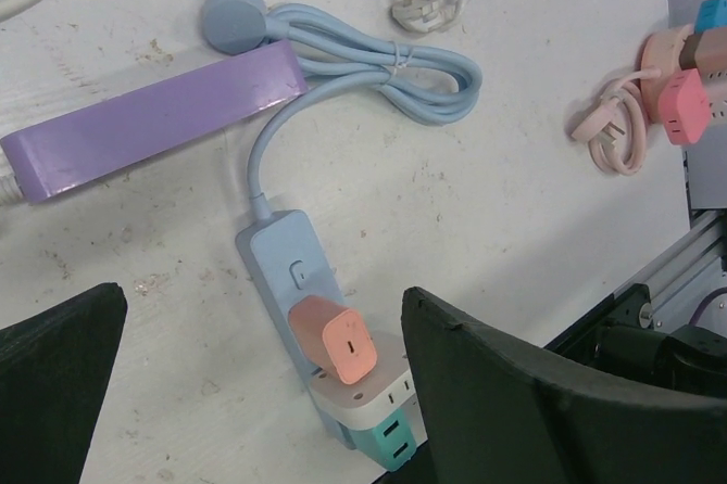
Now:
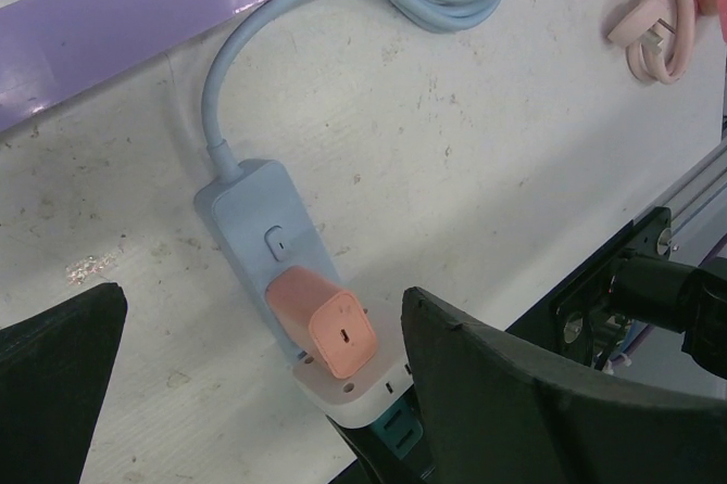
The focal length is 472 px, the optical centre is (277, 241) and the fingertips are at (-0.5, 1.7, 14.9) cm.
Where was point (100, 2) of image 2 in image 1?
[191, 91]
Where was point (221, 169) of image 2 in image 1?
[258, 215]
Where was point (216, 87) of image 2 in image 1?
[260, 153]
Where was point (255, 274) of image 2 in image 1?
[281, 298]
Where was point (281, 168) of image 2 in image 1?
[305, 216]
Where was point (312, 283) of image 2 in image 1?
[326, 306]
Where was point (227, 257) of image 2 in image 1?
[257, 286]
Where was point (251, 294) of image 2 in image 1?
[275, 319]
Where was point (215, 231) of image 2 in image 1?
[251, 262]
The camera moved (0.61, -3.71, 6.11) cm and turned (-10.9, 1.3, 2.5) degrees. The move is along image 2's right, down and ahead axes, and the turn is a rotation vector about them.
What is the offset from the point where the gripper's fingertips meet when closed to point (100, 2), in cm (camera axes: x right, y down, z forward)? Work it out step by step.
In image 1: (191, 91)
Lens distortion: small
Corrected for the turn = (191, 91) rotated by (10.9, -1.3, -2.5) degrees = (163, -12)
Disparity in x = 163 - 100 = 63 px
Pixels from centre = 163 - 277 = -114 px
Depth = (focal length × move right - pixels from centre × move ahead) / disparity = (472 × 0.61 - (-114) × 6.11) / 63 = (287.92 - (-696.54)) / 63 = 984.46 / 63 = 15.6 cm
Right of the camera = (x - centre x) × depth / focal length = (100 - 277) × 15.6 / 472 = -5.8 cm
Down from the camera = (y - centre y) × depth / focal length = (2 - 241) × 15.6 / 472 = -7.9 cm
Offset = (right, down, depth) - fingertips = (-5.8, -7.9, 15.6) - (-0.5, 1.7, 14.9) = (-5.3, -9.6, 0.7) cm
Would closing now pinch that exact spot? no
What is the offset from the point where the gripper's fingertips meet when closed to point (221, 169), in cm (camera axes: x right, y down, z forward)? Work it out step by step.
In image 1: (258, 215)
Lens distortion: small
Corrected for the turn = (258, 215) rotated by (10.9, -1.3, -2.5) degrees = (243, 124)
Disparity in y = 124 - 169 = -45 px
Pixels from centre = 124 - 241 = -117 px
Depth = (focal length × move down - pixels from centre × move ahead) / disparity = (472 × (-3.71) - (-117) × 6.11) / (-45) = (-1751.12 - (-714.87)) / (-45) = -1036.25 / (-45) = 23.0 cm
Right of the camera = (x - centre x) × depth / focal length = (221 - 277) × 23.0 / 472 = -2.7 cm
Down from the camera = (y - centre y) × depth / focal length = (169 - 241) × 23.0 / 472 = -3.5 cm
Offset = (right, down, depth) - fingertips = (-2.7, -3.5, 23.0) - (-0.5, 1.7, 14.9) = (-2.2, -5.2, 8.1) cm
Would closing now pinch that exact spot? no
